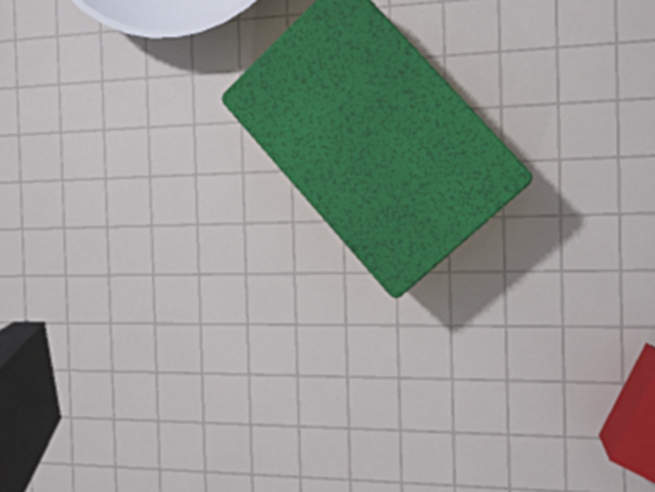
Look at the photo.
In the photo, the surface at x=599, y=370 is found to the right of the gripper.
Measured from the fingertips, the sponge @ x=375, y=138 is 0.171 m away.
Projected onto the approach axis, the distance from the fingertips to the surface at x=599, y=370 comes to 0.152 m.
